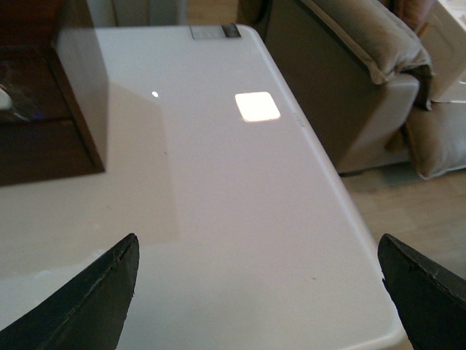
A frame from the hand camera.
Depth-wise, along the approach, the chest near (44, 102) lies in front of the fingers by 250 mm.
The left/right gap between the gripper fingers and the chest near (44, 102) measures 224 mm left.
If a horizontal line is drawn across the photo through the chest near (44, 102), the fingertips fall below it.
